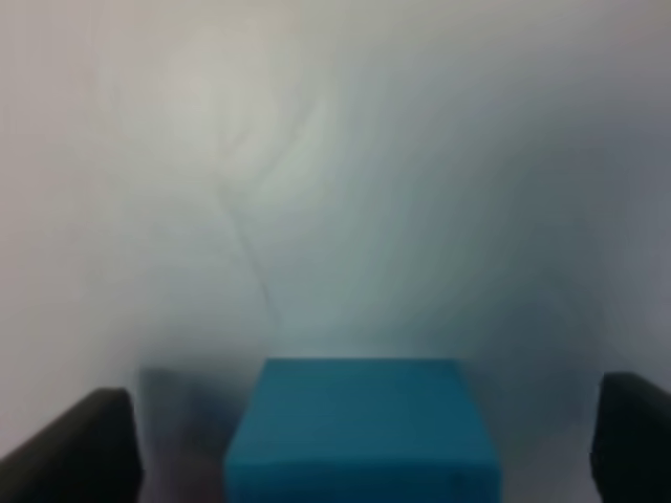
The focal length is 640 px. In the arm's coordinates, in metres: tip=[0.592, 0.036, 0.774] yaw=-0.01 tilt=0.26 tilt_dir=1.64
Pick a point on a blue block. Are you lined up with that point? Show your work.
Blue block: pixel (362, 429)
Where the gripper would land: (350, 411)
Gap right in the picture ≈ 0.002 m
Gap up in the picture ≈ 0.004 m
Picture right, in the arm's axes = (cos(yaw), sin(yaw)) = (cos(-0.01), sin(-0.01)) = (1.000, -0.010)
Picture up, in the arm's axes = (-sin(yaw), cos(yaw)) = (0.010, 1.000)
Move = gap right × picture right + gap up × picture up = 0.002 × (1.000, -0.010) + 0.004 × (0.010, 1.000) = (0.002, 0.004) m
Goal = tip + move = (0.592, 0.036) + (0.002, 0.004) = (0.594, 0.040) m
Length of the move = √(0.002² + 0.004²) = 0.004 m
Lined up (within 0.02 m)? 0.004 < 0.02, so yes
